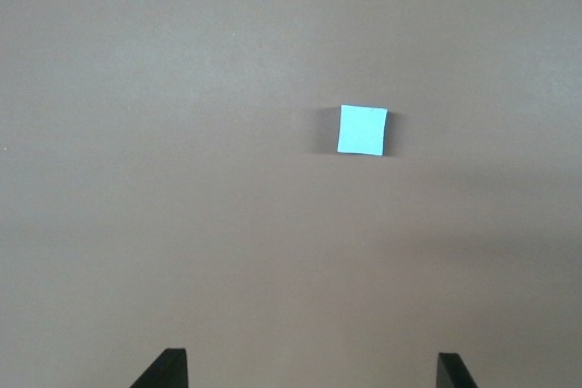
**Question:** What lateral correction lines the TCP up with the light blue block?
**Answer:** 3.8 centimetres to the right

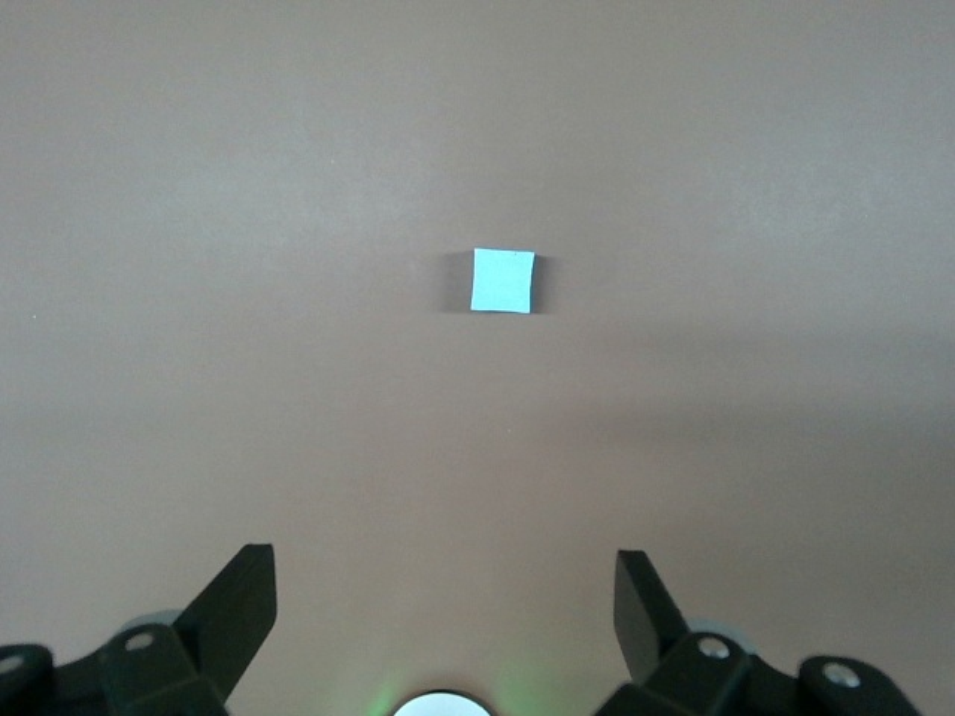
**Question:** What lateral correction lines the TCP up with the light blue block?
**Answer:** 2.9 centimetres to the right

